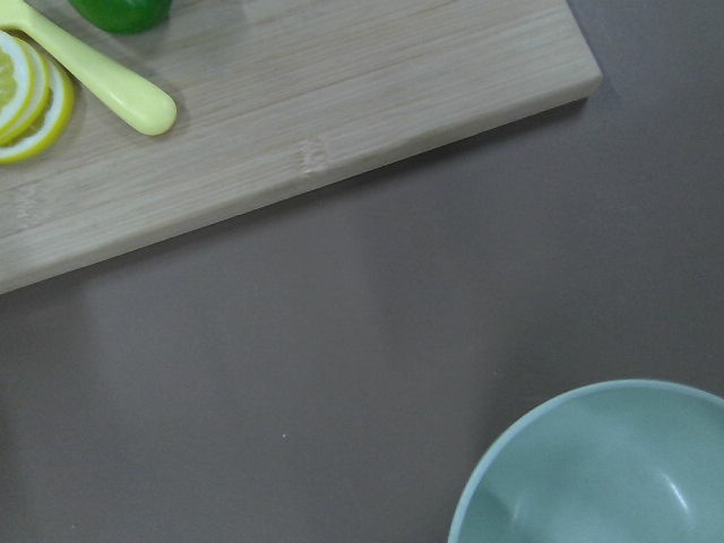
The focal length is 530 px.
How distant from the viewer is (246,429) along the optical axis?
0.238 metres

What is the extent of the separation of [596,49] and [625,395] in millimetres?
178

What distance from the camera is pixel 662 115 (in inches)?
10.26

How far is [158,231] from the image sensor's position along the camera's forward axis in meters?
0.242

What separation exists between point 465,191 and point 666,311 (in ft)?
0.354

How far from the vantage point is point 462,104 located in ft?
0.812

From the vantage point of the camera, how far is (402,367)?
0.791ft

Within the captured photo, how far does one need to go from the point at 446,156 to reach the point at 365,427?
0.442ft

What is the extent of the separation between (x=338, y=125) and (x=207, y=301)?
0.340 ft

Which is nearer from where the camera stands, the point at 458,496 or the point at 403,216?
the point at 458,496

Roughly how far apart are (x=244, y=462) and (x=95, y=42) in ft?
0.704

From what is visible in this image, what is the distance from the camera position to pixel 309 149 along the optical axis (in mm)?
245

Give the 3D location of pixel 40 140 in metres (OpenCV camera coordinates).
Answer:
(-0.148, -0.061, 0.241)

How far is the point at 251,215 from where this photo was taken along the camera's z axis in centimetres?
25.7

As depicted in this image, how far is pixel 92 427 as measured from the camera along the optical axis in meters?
0.240

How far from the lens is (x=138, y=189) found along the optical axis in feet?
0.796

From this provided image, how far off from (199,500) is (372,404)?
87 mm

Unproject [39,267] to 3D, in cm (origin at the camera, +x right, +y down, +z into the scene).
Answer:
(-14.7, -0.3, 23.8)

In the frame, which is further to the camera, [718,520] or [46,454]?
[46,454]

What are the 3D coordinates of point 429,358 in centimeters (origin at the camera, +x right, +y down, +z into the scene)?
(3.1, 3.8, 24.1)

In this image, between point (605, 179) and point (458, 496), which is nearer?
point (458, 496)
